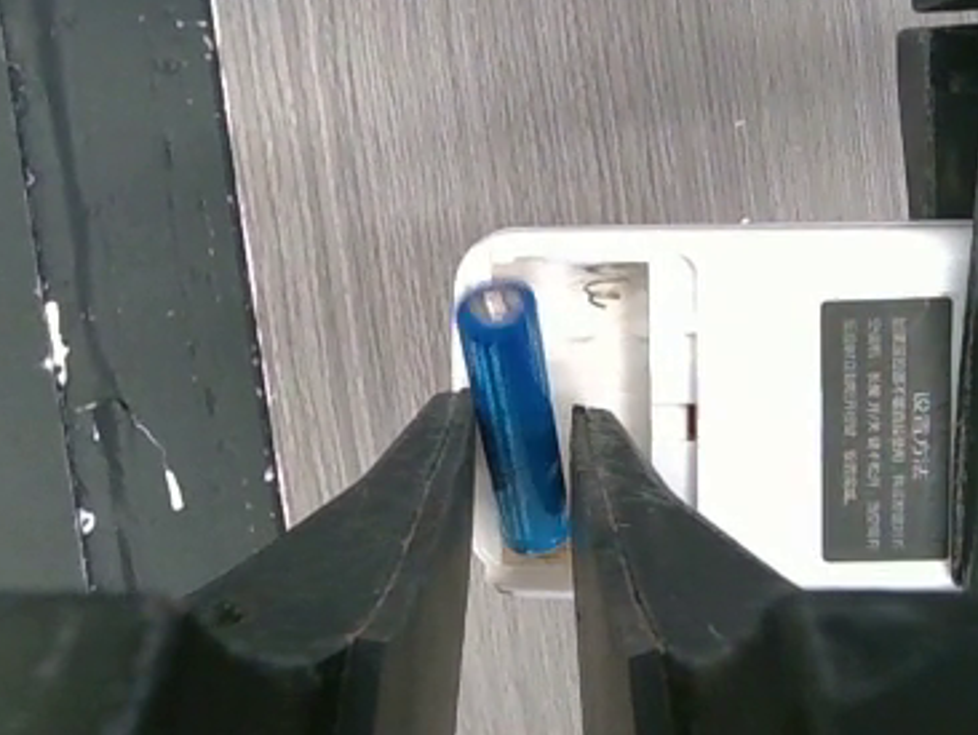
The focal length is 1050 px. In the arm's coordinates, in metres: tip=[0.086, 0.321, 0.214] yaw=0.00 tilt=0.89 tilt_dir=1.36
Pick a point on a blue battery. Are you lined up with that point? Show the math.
Blue battery: at (495, 316)
Going straight down, the gripper lands at: (518, 416)
Gap right in the picture ≈ -0.006 m
Gap up in the picture ≈ 0.015 m
Picture right, in the arm's axes = (cos(yaw), sin(yaw)) = (cos(0.00), sin(0.00)) = (1.000, 0.000)
Picture up, in the arm's axes = (-sin(yaw), cos(yaw)) = (0.000, 1.000)
Move = gap right · picture right + gap up · picture up = -0.006 · (1.000, 0.000) + 0.015 · (0.000, 1.000) = (-0.006, 0.015) m
New position = tip + move = (0.086, 0.321) + (-0.006, 0.015) = (0.080, 0.336) m
Distance to move = √((-0.006)² + 0.015²) = 0.016 m
Lined up (within 0.02 m)? 0.016 < 0.02, so yes
